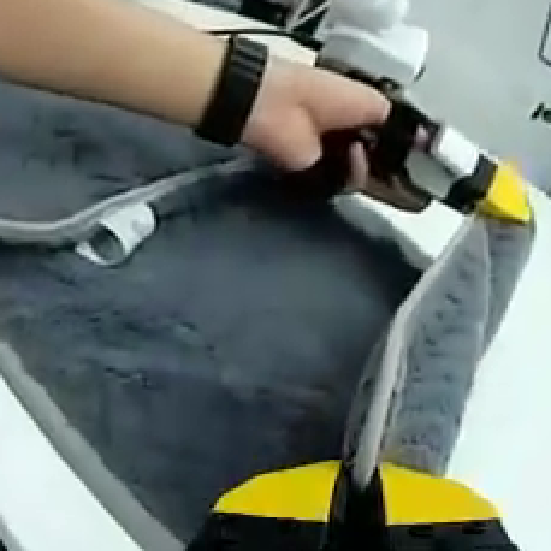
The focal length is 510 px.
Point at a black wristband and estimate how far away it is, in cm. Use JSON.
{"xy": [237, 87], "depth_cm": 26.7}
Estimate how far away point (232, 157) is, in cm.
37.0
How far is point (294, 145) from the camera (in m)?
0.29
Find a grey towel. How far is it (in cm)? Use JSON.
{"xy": [215, 359], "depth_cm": 20.7}
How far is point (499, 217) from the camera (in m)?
0.33
